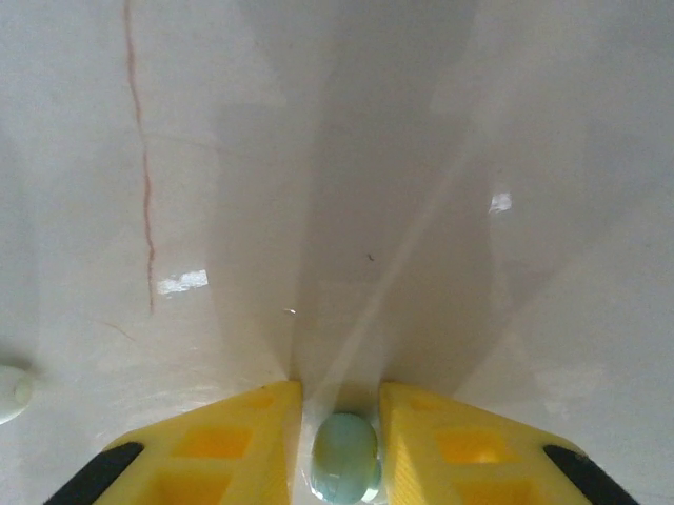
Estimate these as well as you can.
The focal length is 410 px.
Depth-wise, of the point at x=533, y=160 and the point at x=381, y=342, the nearer is the point at x=533, y=160.
Depth-wise, of the point at x=199, y=33 and the point at x=78, y=323, the nearer is the point at x=199, y=33.
Seen from the camera, the point at x=460, y=348 lies at a depth of 8 cm.
Seen from the camera, the point at x=444, y=264 lies at a depth of 7 cm.
The point at x=173, y=323 is at a depth of 8 cm.
